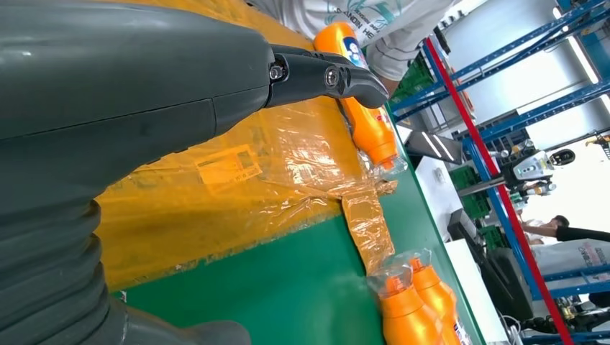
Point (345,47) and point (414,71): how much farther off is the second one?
~2.17 m
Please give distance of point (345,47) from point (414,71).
~2.45 m
